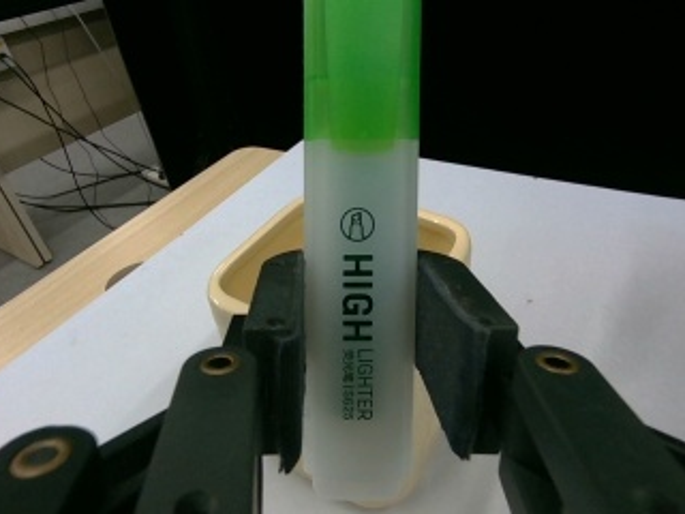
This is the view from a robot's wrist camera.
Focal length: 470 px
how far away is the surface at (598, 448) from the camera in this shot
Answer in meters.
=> 0.053
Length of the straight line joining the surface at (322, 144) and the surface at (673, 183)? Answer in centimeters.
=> 73.2
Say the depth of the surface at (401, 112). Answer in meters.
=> 0.084
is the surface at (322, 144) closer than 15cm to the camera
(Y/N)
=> Y.
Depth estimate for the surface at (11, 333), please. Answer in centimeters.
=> 35.9
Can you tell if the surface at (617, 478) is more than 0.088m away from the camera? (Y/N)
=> N.
